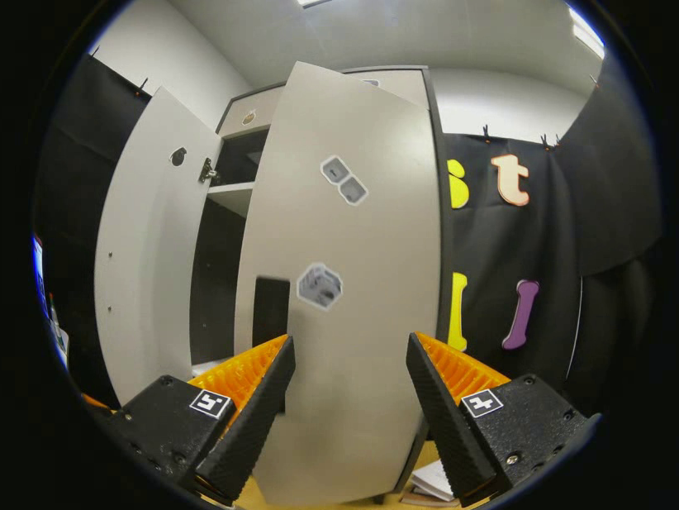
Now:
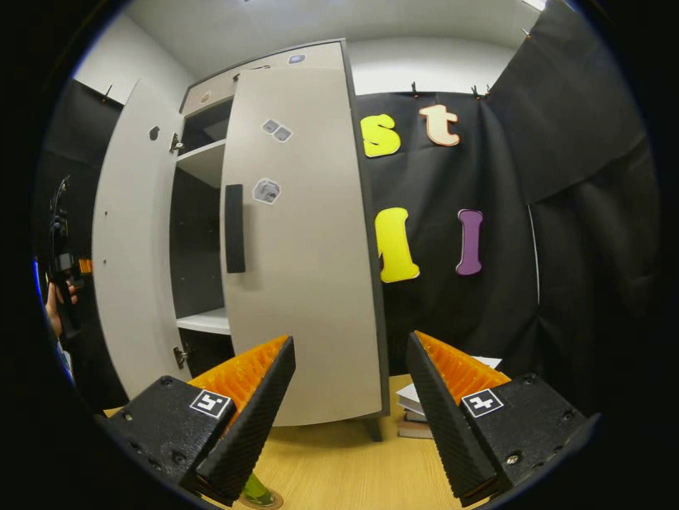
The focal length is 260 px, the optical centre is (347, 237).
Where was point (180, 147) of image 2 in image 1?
[213, 176]
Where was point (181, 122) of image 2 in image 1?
[217, 145]
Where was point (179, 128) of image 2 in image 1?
[214, 152]
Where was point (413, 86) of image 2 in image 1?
[485, 129]
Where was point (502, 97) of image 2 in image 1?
[571, 151]
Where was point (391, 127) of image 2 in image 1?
[461, 176]
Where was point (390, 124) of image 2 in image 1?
[459, 172]
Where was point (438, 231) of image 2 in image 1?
[494, 304]
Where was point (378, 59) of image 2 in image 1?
[449, 94]
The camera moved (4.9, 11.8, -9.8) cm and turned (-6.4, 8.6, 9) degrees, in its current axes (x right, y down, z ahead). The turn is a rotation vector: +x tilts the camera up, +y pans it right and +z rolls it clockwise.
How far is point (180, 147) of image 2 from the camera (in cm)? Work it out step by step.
Same point in image 1: (213, 176)
Lens distortion: too large to triangulate
Depth ~ 57.3 cm
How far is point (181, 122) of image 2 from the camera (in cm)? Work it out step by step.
Same point in image 1: (217, 145)
Lens distortion: too large to triangulate
Depth ~ 57.0 cm
